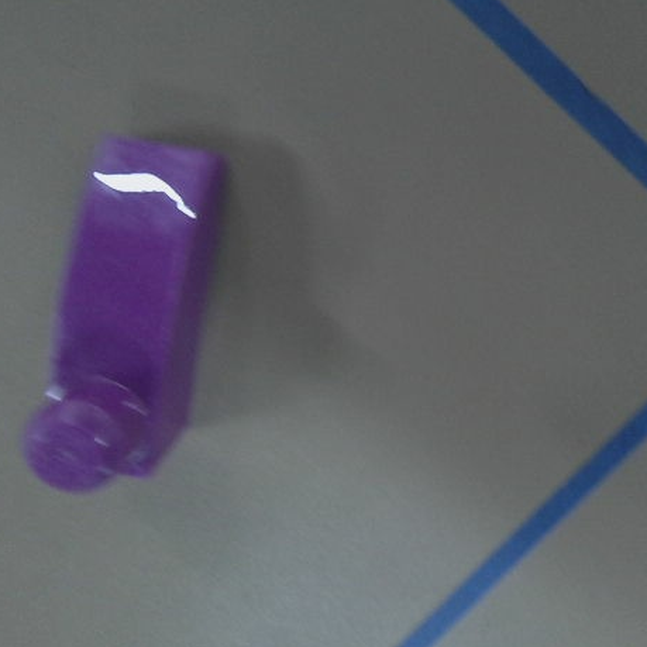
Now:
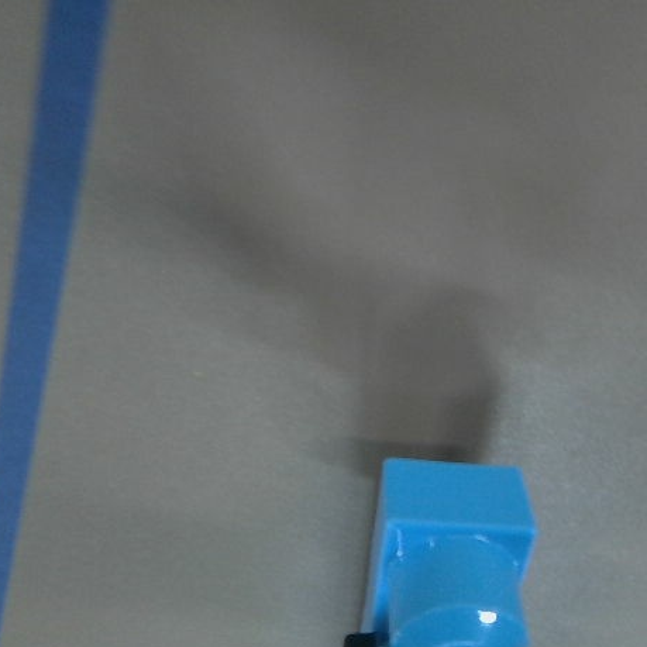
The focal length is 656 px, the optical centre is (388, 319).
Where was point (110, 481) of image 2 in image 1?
out of view
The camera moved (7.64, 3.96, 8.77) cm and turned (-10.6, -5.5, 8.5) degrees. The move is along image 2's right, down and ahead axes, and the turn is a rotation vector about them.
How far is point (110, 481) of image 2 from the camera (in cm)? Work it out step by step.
In image 1: out of view, so can't triangulate
Estimated depth ~ 20.0 cm
